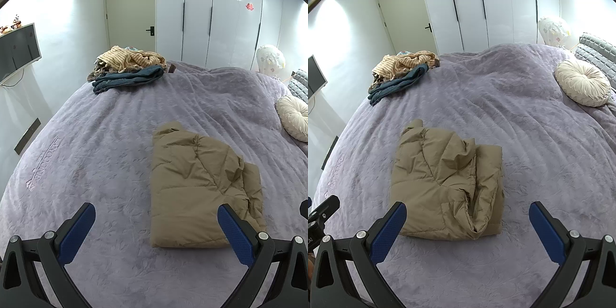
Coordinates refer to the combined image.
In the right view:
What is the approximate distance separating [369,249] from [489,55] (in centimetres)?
95.4

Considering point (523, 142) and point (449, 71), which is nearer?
point (523, 142)

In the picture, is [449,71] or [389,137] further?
[449,71]

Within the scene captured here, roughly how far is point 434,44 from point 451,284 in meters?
2.448

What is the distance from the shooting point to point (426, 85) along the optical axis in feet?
2.559

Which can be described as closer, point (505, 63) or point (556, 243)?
point (556, 243)

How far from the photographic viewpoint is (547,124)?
1.700ft

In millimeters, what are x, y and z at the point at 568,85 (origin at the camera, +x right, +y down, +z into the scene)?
(543, -369, 544)

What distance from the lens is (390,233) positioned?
7.8cm

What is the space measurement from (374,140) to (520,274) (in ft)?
2.443

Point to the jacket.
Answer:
(445,187)

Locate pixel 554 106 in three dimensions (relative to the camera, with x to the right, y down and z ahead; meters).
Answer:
(0.443, -0.239, 0.582)

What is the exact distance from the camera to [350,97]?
4.952ft

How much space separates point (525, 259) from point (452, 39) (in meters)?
2.326

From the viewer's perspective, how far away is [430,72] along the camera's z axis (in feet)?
2.691

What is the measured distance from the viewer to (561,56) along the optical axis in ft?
2.158

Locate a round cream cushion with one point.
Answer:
[583,82]

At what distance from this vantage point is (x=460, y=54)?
1.064 meters

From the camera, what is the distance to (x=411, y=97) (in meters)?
0.743
